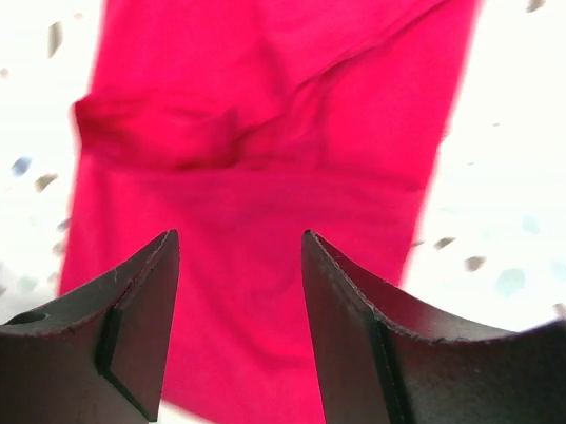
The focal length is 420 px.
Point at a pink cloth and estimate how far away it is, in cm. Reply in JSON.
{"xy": [268, 103], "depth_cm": 24.6}
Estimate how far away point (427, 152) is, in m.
0.23
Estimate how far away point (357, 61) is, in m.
0.23
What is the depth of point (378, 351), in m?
0.07
